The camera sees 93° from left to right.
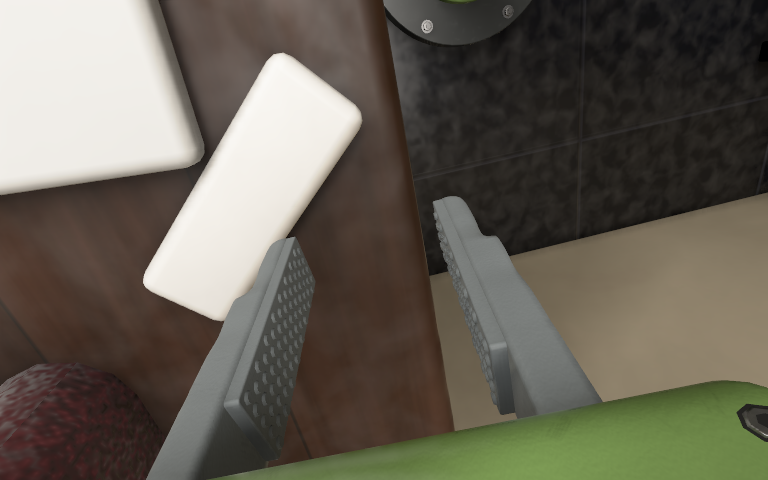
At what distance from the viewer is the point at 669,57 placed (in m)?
0.949

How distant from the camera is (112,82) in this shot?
0.476ft

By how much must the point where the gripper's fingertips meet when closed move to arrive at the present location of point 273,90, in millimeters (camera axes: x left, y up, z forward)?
(43, 62, 13)

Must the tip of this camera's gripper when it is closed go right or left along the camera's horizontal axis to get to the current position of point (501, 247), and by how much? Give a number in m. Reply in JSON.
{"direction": "right", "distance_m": 0.036}

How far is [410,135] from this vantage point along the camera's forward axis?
935mm

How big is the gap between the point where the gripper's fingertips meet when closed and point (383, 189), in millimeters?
62

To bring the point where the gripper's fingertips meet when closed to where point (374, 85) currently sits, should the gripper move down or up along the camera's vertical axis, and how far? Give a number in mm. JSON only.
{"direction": "up", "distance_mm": 73}

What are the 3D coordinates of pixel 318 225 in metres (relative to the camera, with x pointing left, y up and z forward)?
(0.037, 0.008, 0.205)

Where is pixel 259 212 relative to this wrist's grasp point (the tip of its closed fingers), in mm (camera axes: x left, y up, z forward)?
(56, 10, 34)

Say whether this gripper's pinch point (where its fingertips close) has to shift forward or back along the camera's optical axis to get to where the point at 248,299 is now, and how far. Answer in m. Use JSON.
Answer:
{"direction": "back", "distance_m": 0.042}

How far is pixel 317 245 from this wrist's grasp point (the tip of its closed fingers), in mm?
72

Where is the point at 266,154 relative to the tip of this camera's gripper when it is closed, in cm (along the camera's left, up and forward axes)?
(4.9, 3.6, 2.3)

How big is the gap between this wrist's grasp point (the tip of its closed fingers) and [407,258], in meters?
0.080

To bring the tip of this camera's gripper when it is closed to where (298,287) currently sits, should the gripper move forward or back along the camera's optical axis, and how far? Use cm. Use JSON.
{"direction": "back", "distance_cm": 2.4}

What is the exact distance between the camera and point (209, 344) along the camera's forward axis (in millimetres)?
226

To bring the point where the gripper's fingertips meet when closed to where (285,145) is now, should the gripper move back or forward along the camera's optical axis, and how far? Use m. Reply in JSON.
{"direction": "forward", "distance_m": 0.023}

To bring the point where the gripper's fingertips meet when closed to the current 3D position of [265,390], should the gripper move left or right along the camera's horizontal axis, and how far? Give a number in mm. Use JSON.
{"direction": "left", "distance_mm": 23}

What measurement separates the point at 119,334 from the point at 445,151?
0.863 metres

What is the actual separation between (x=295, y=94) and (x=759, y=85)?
4.671 ft

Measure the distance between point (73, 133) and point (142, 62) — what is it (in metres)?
0.042
